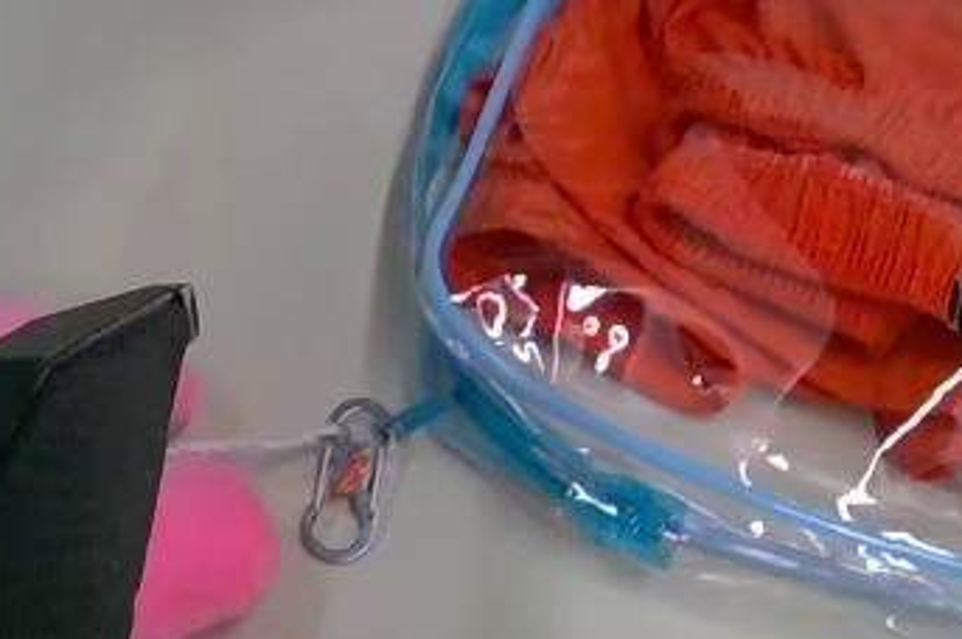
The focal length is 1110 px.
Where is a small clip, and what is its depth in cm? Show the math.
Pixel: (354, 455)
Endpoints: (329, 562), (371, 402)
Size in pixels = sqrt((371 - 329)^2 + (562 - 402)^2) = 165 px
Actual size ≈ 3.4 cm
Depth = focal length * actual size / size in pixels = 1110 * 3.4 / 165 = 22.9 cm
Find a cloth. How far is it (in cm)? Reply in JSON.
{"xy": [814, 105], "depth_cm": 26.7}
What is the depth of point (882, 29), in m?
0.290
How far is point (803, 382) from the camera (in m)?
0.258
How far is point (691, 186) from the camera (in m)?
0.249
